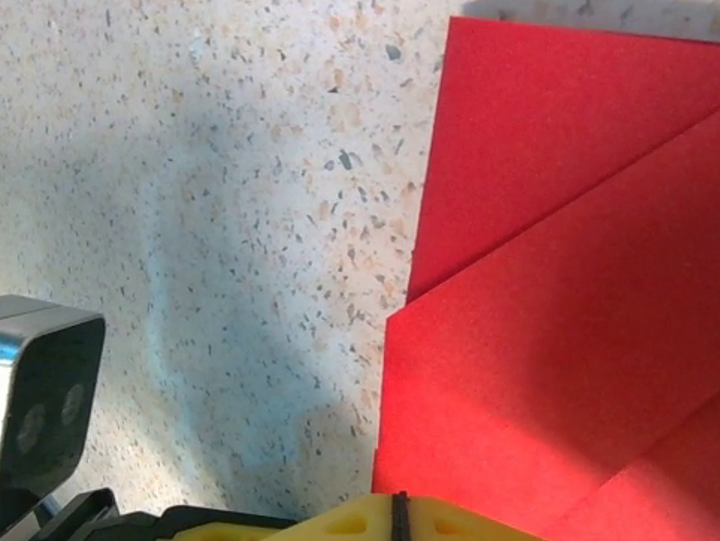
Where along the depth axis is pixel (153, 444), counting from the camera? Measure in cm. about 25.9 cm
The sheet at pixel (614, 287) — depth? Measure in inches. about 3.5 in
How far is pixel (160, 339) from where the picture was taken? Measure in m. about 0.233 m
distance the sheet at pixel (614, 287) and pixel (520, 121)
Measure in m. about 0.032 m
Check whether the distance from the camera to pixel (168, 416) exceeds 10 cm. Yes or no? yes
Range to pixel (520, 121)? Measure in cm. about 9.9 cm
